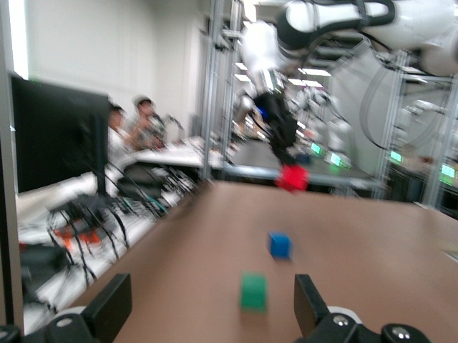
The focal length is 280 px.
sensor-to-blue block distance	29.7 in
